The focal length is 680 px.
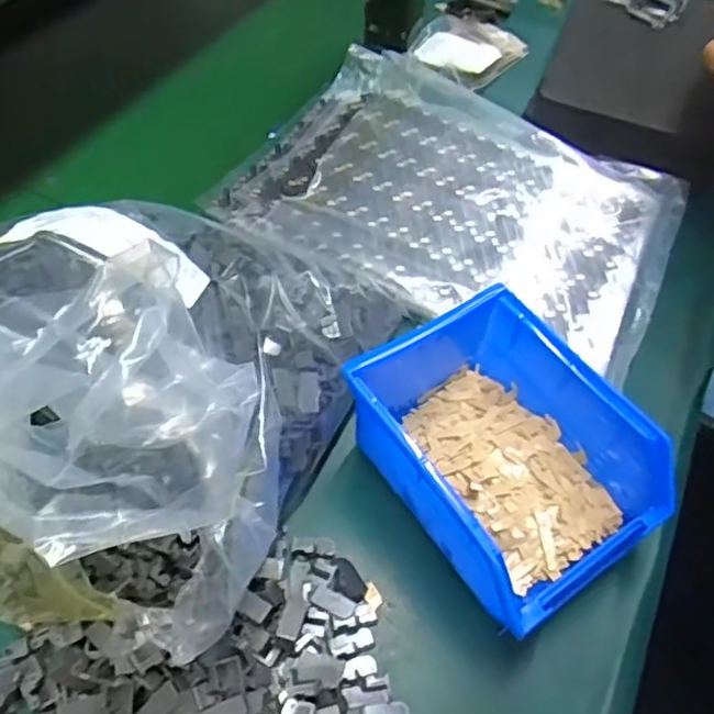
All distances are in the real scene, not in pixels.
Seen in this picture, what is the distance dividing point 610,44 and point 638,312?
0.274 m

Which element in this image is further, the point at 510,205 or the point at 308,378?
the point at 510,205

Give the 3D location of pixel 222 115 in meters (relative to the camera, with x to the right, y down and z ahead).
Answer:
(-0.128, -0.229, 0.643)

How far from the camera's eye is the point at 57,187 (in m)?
0.517

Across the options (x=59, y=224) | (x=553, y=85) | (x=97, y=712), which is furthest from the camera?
(x=553, y=85)

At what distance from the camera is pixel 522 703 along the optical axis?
1.033 ft

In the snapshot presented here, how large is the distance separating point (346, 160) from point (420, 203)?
0.069 meters

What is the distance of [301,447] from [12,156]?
538 millimetres

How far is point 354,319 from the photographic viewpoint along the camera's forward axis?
1.242 feet

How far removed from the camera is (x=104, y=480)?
0.224 m

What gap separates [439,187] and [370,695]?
0.340 m

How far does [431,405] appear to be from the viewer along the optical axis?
0.393 metres

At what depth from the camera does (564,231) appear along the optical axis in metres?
0.473

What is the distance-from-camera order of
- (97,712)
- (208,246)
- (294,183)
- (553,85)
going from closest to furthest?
(97,712) → (208,246) → (294,183) → (553,85)

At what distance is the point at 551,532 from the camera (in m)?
0.339

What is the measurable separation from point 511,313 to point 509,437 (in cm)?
6.7

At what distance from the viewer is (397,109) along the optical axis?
546 mm

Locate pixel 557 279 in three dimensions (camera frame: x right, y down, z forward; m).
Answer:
(0.133, -0.051, 0.450)

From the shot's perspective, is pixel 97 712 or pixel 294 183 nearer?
pixel 97 712

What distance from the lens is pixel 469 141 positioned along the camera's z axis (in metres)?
0.525

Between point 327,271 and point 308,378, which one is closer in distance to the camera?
point 308,378

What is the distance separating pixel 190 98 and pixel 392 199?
26.9 centimetres

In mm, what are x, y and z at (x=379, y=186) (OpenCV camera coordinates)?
(16, -124, 493)
